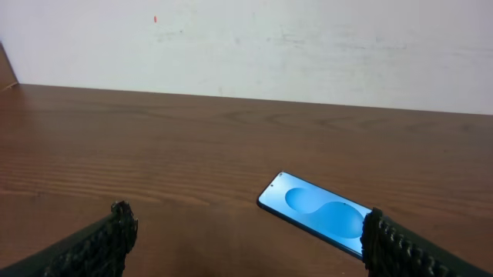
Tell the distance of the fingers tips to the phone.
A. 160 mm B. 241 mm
B
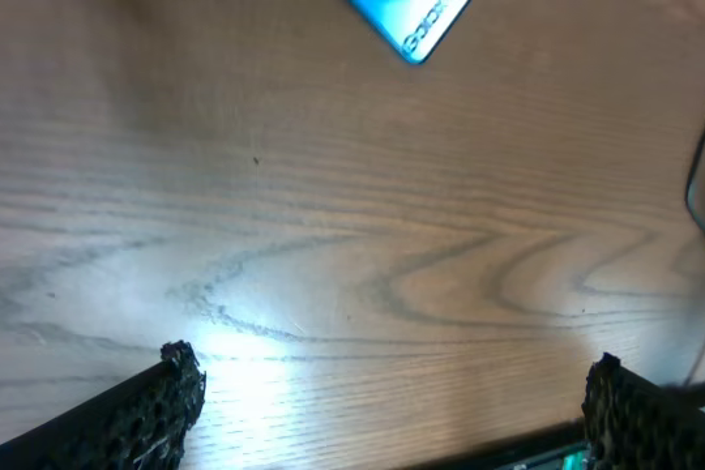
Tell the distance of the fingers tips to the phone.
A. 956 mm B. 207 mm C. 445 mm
B
